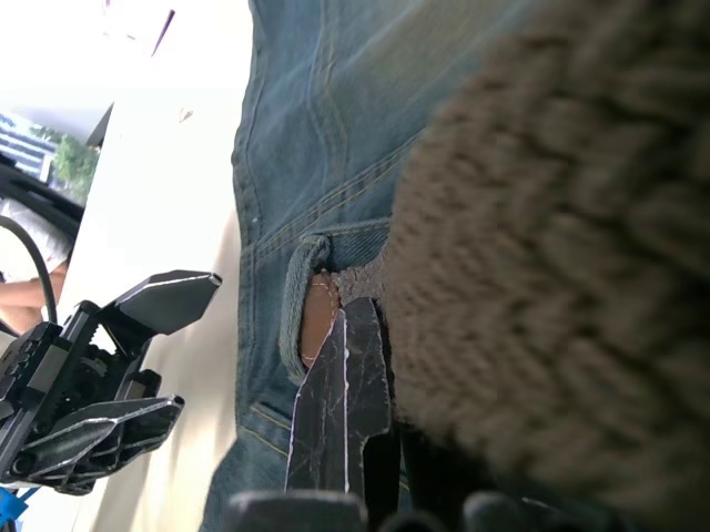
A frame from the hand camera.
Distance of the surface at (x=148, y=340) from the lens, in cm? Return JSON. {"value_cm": 21.7}
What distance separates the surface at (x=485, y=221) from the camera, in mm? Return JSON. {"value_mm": 66}
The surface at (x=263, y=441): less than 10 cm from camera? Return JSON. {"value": false}
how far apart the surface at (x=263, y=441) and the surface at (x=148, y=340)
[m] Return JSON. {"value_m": 0.092}
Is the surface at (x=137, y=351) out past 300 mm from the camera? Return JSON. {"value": false}
